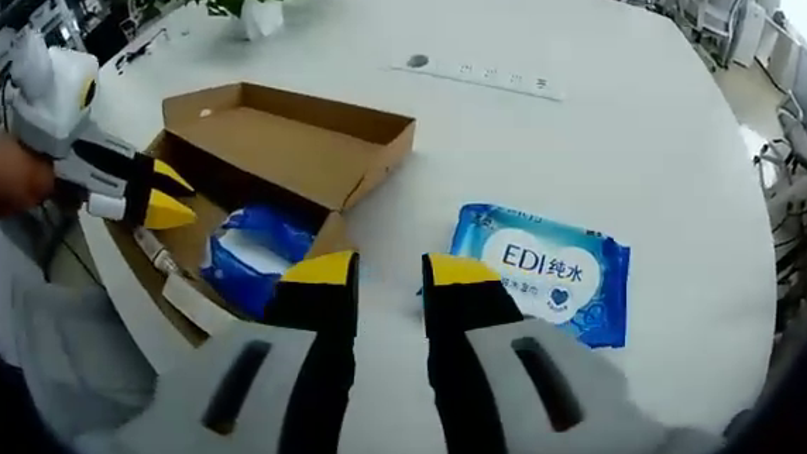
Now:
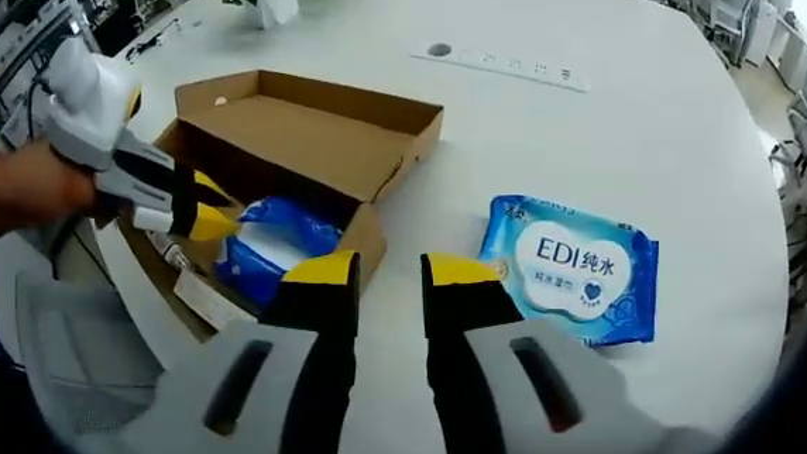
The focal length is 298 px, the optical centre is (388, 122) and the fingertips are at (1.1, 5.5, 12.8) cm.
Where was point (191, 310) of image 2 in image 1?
[178, 312]
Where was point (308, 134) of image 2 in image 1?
[287, 145]
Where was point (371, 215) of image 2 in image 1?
[340, 223]
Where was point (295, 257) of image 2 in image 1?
[272, 261]
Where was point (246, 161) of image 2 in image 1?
[229, 173]
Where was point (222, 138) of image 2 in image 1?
[205, 150]
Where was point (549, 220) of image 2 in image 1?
[516, 228]
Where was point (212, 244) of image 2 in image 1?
[196, 249]
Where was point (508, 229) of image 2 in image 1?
[475, 236]
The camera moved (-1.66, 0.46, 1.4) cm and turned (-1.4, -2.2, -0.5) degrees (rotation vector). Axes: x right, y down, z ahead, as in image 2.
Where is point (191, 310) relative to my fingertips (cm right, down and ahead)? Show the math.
Same point in image 1: (178, 312)
Lens distortion: too large to triangulate
Depth by eye: about 16.6 cm
Right of the camera: about -16.2 cm
Down from the camera: about 15.4 cm
Offset = (right, down, depth) - fingertips = (-16.2, 15.4, 16.6) - (1.1, 5.5, 12.8) = (-17.3, 9.9, 3.8) cm
Would closing now pinch that exact spot? no
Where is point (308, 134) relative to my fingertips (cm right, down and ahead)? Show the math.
Same point in image 1: (287, 145)
Lens distortion: small
Without the rotation = (287, 145) rotated by (1.4, 2.2, 0.5) degrees = (300, 137)
Disparity in x = 300 - 308 = -8 px, too small to triangulate
Depth by eye: about 32.0 cm
Right of the camera: about -8.9 cm
Down from the camera: about 1.3 cm
Offset = (right, down, depth) - fingertips = (-8.9, 1.3, 32.0) - (1.1, 5.5, 12.8) = (-10.0, -4.2, 19.2) cm
Would closing now pinch that exact spot? no
